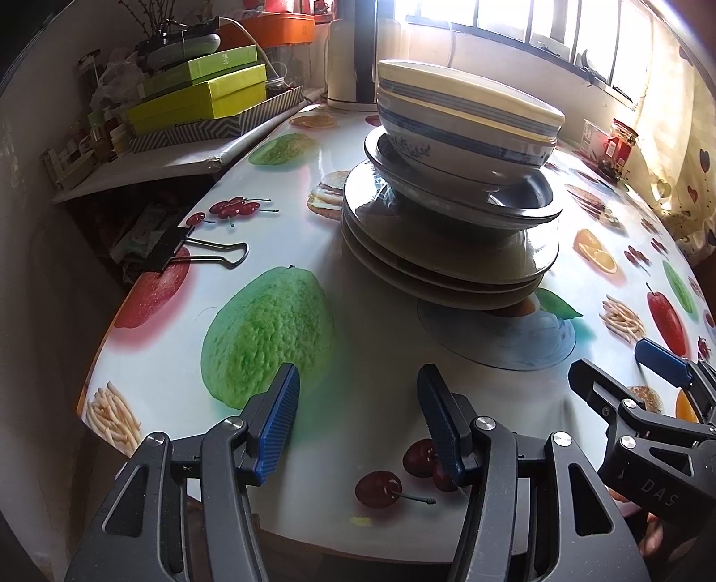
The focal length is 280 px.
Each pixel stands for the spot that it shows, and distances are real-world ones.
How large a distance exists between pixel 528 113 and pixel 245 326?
175 mm

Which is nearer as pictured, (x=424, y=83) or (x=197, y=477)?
(x=197, y=477)

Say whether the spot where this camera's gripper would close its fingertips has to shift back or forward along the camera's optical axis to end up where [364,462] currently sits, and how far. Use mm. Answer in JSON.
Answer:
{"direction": "back", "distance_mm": 27}

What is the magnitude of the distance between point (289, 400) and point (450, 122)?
0.446ft

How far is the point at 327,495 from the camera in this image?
0.095m

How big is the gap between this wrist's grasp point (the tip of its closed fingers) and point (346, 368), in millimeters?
5

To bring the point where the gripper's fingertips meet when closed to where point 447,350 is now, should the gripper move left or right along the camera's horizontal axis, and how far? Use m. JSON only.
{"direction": "right", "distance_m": 0.048}

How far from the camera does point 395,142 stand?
0.129 metres

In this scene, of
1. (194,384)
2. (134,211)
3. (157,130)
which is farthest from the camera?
(134,211)

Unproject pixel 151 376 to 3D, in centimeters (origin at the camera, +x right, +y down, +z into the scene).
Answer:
(-11.7, 4.3, 12.1)

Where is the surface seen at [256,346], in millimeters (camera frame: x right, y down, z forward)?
(-52, 24, 137)

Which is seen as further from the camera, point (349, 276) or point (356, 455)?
point (349, 276)

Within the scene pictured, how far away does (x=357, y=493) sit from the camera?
9.5 centimetres

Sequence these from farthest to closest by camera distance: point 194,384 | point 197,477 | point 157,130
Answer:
point 157,130 > point 194,384 > point 197,477

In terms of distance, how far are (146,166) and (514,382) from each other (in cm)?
54.6

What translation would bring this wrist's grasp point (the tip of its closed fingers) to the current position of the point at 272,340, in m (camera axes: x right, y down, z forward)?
(-0.044, -0.014, 0.009)

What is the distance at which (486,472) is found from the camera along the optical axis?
55 mm

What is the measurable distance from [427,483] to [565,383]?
9.9 centimetres

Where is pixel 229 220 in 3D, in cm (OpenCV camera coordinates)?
(-10.2, -6.5, 20.0)

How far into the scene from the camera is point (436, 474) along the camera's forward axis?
99 millimetres

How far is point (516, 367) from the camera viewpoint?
0.128m

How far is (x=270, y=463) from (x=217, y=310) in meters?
0.104

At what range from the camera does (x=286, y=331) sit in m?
0.143

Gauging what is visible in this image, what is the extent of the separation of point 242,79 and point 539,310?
504 millimetres

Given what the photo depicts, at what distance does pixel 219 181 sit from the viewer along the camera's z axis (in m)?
0.242

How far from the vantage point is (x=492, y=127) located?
0.291 feet
